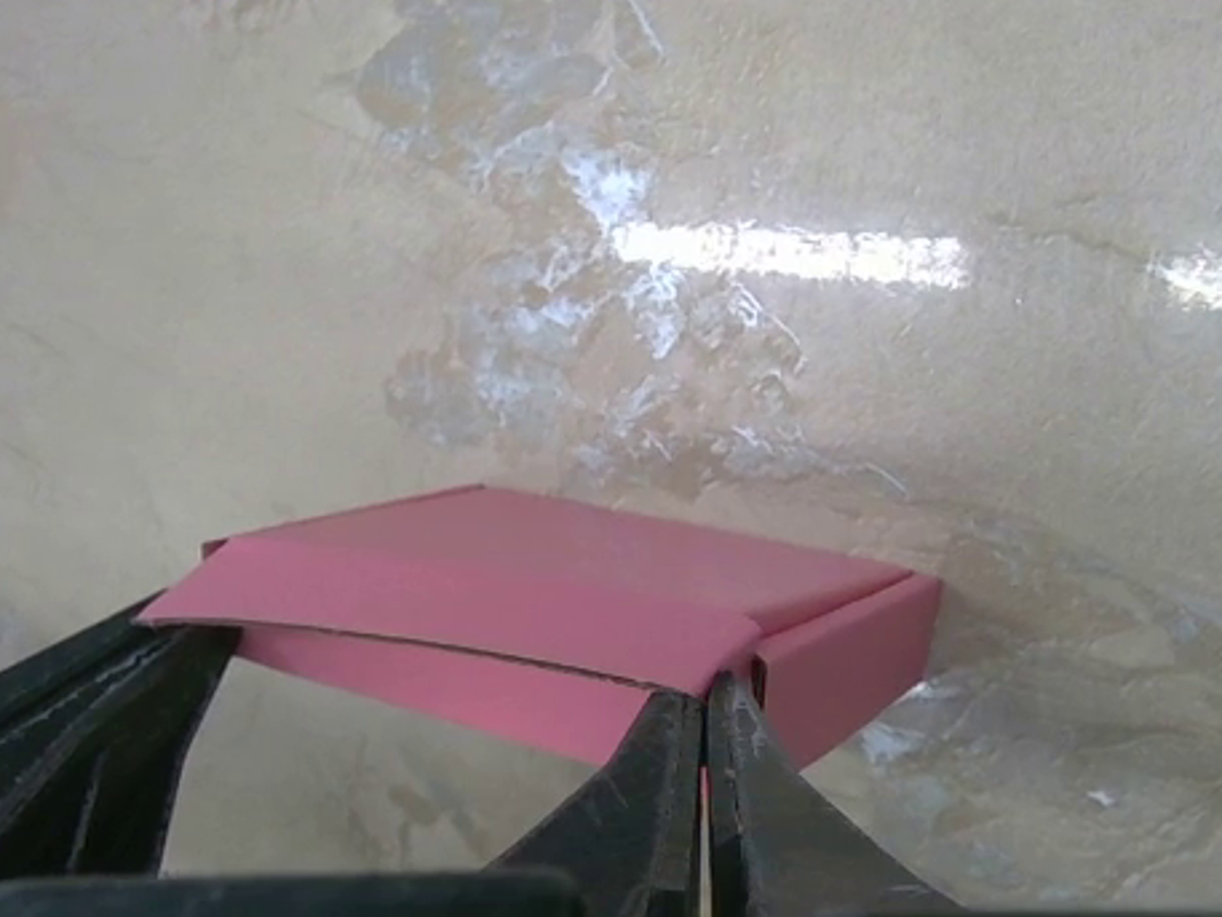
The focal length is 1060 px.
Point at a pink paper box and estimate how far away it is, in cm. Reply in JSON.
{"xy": [512, 613], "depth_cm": 17.7}
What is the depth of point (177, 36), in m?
0.321
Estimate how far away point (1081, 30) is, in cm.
19.8
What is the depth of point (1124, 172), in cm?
19.7
